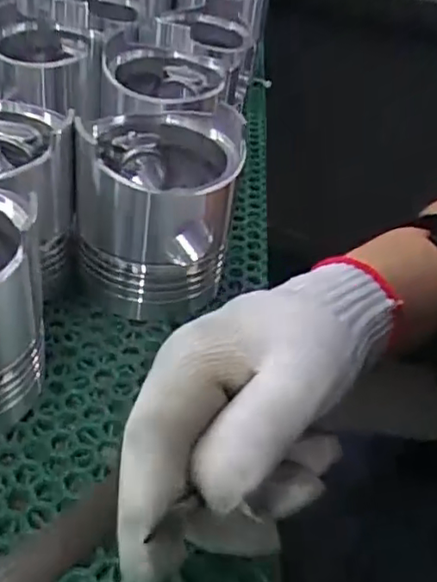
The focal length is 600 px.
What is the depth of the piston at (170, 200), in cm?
32.6
